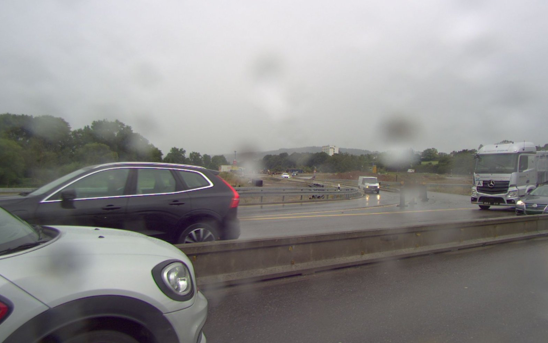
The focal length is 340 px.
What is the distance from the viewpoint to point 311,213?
13.7 metres

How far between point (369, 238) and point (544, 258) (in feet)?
22.3

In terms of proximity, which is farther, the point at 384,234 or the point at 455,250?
the point at 455,250

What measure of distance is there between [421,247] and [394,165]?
696 inches

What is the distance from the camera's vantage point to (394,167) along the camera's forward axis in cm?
2341

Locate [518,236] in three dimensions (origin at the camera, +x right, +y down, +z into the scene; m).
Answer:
(6.56, 1.66, 9.05)

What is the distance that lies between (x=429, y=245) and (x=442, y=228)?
0.64 m

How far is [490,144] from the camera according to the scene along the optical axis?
62.1 feet

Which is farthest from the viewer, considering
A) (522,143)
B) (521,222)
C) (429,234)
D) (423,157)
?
(423,157)

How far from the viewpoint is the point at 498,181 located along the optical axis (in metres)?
18.2

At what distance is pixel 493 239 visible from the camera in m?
8.17

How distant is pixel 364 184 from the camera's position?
44829 millimetres

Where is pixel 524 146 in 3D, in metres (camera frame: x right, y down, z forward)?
(13.31, -1.28, 18.01)

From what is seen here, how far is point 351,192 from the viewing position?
3497 cm

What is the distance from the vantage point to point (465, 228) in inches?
305

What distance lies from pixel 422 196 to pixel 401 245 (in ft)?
75.4

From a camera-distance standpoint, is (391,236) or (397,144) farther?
(397,144)

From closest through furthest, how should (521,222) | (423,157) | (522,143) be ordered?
(521,222) < (522,143) < (423,157)

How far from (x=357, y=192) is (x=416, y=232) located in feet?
102

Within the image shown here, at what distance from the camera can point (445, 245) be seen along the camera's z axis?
7.30 metres

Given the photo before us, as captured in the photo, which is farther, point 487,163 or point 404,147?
point 404,147

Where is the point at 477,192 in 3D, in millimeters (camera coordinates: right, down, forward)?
(11549, 1154, 19204)

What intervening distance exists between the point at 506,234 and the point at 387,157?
50.0 ft
